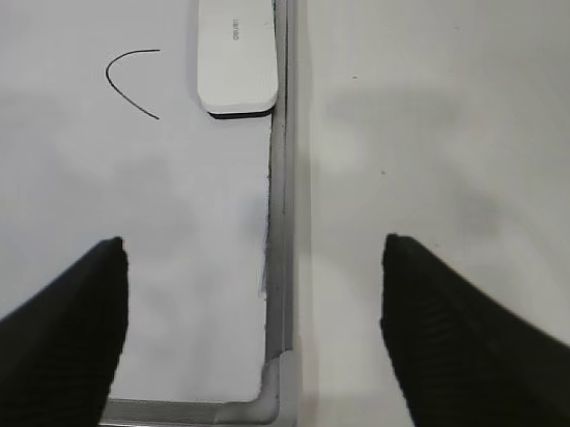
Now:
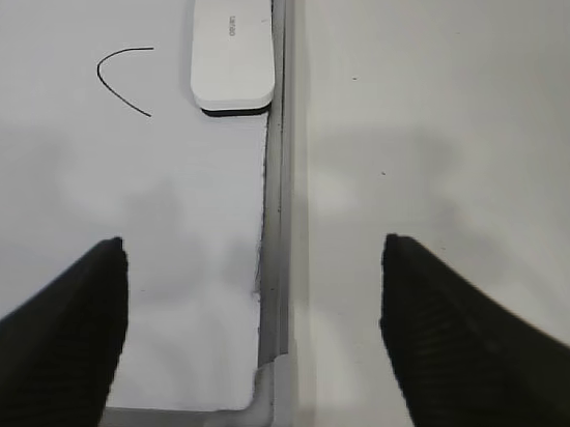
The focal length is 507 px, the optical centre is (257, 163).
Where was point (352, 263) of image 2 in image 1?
[353, 262]
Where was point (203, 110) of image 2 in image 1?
[209, 113]
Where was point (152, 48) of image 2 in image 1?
[158, 50]
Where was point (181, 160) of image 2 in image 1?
[189, 162]
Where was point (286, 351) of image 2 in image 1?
[291, 347]
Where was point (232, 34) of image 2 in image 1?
[236, 38]
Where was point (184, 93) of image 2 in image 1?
[190, 96]
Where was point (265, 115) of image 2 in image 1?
[269, 117]
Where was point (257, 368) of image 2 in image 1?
[264, 363]
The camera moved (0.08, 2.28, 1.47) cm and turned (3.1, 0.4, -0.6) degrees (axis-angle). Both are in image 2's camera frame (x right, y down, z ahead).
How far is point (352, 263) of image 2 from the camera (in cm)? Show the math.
Same point in image 1: (353, 262)
Lens distortion: small
Without the rotation = (353, 262) rotated by (-3.1, -0.4, 0.6) degrees = (349, 292)
Shift in y = 292 - 263 = 29 px
Pixels from centre = 292 - 163 = 129 px
Depth = (focal length · move down - pixels from centre · move ahead) / shift = (507 · 2.28 - 129 · 1.47) / 29 = (1155.96 - 189.63) / 29 = 966.33 / 29 = 33.3 cm
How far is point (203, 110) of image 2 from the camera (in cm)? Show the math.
Same point in image 1: (209, 113)
Lens distortion: small
Without the rotation = (209, 113) rotated by (-3.1, -0.4, 0.6) degrees = (206, 140)
Shift in y = 140 - 110 = 30 px
Pixels from centre = 140 - 163 = -23 px
Depth = (focal length · move down - pixels from centre · move ahead) / shift = (507 · 2.28 - (-23) · 1.47) / 30 = (1155.96 - (-33.81)) / 30 = 1189.77 / 30 = 39.7 cm
